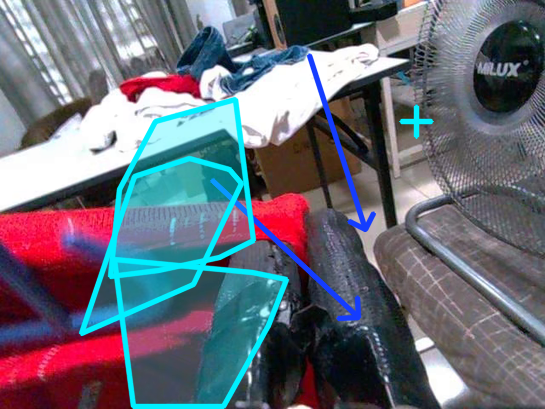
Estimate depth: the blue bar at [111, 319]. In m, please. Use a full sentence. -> The distance from the camera to the blue bar at [111, 319] is 0.090 meters.
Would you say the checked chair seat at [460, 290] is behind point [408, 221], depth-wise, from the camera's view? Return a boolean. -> false
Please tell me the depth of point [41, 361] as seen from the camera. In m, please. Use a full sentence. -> The image puts point [41, 361] at a depth of 0.090 meters.
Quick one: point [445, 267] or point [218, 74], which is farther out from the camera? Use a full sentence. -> Of the two, point [218, 74] and point [445, 267], the farther is point [218, 74].
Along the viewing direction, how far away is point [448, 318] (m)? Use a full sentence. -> Point [448, 318] appears at a camera distance of 0.519 meters.
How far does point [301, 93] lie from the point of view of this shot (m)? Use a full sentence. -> From the look of it, point [301, 93] is 0.670 meters from the camera.
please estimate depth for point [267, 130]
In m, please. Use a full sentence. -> From the viewpoint of this photo, point [267, 130] is 0.639 meters away.
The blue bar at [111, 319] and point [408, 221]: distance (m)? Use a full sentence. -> A string stretched from the blue bar at [111, 319] to point [408, 221] would measure 0.669 meters.
